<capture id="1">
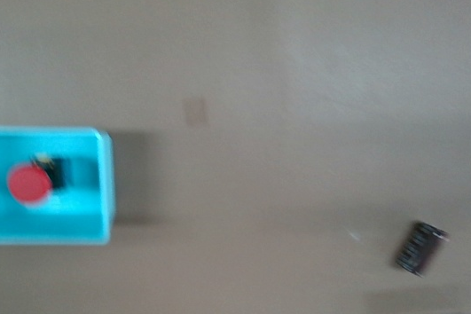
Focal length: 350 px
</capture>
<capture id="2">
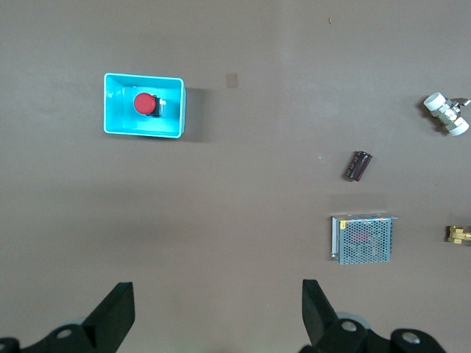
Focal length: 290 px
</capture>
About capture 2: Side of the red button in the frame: left.
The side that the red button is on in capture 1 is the left.
